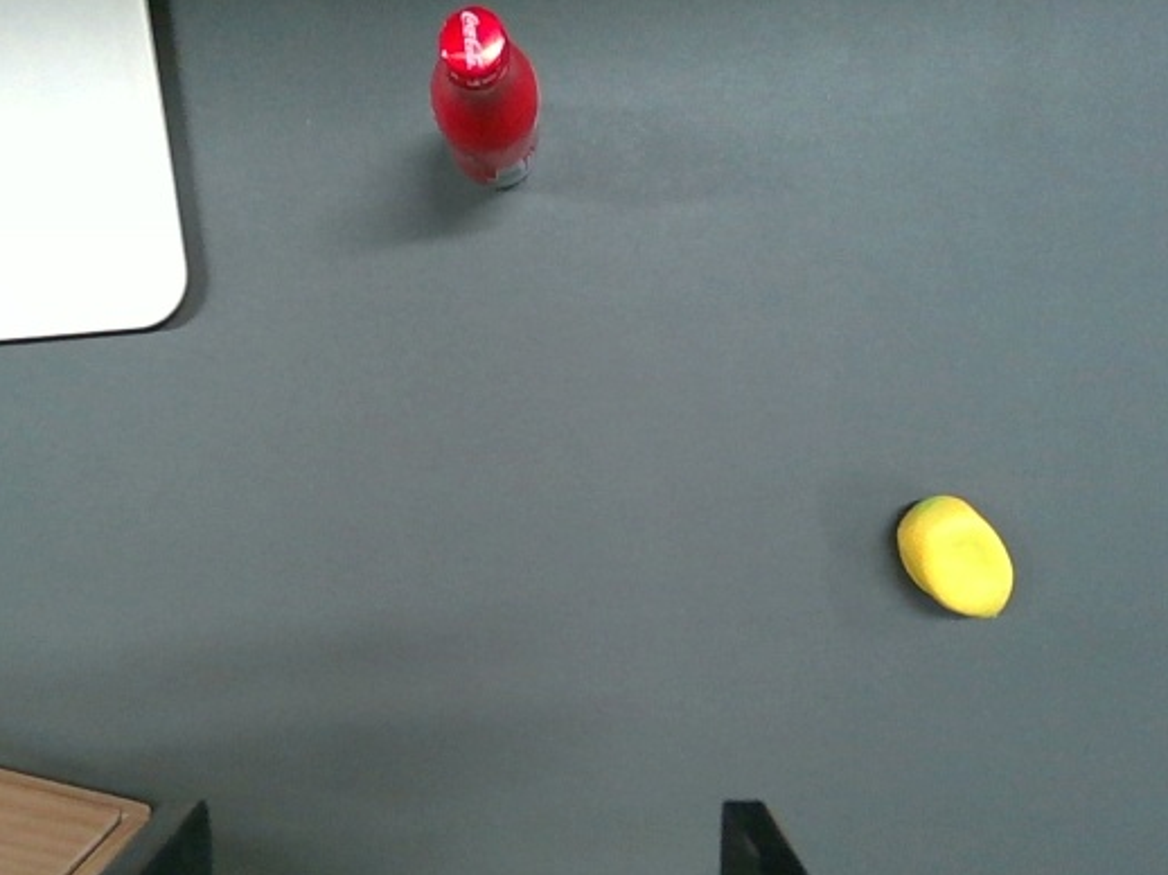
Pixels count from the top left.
Q1. If a robot told to pick up whichever of the red bottle at (483, 80) or the lemon is on the right grabbed the wrong one, which did it grab?
A1. the red bottle

Q2. Is the sign of range_to(the red bottle at (483, 80)) minus range_to(the lemon) negative or positive?
A2. negative

Q3. If the image were wrongly displayed as its mirror image, which way would one look from the red bottle at (483, 80) to find the lemon, right or left?
A3. left

Q4. Suppose the red bottle at (483, 80) and the lemon were shifted, keeping their distances from the camera, so it looked straight through both. Which would be in front, the lemon or the red bottle at (483, 80)?
A4. the red bottle

